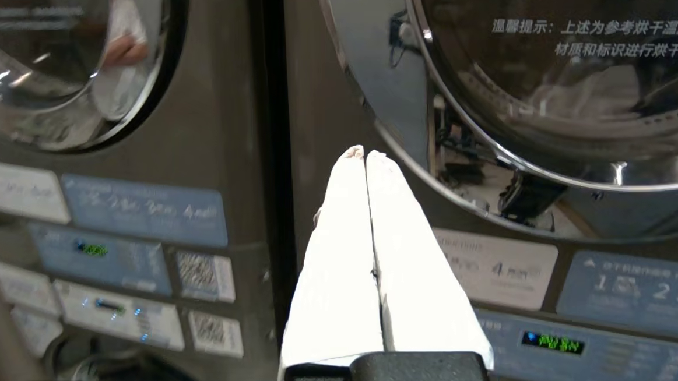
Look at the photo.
Could you estimate how far the surface at [610, 288] is from the camera, in centimetres? Reply in plain English.

44.2 centimeters.

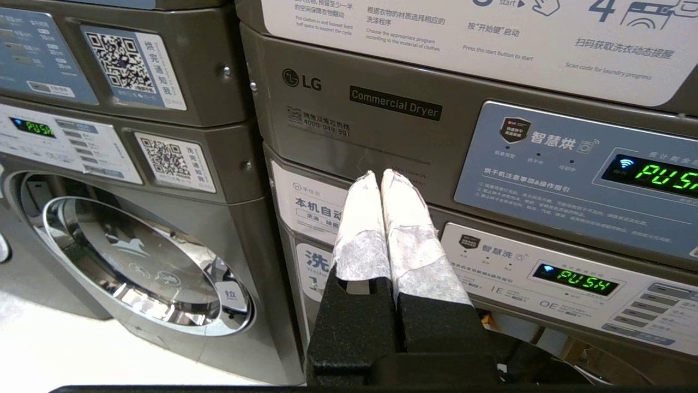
Could you estimate how far the surface at [76, 361] is from the camera, in centimetres? Reply in plain English.

117.6 centimeters.

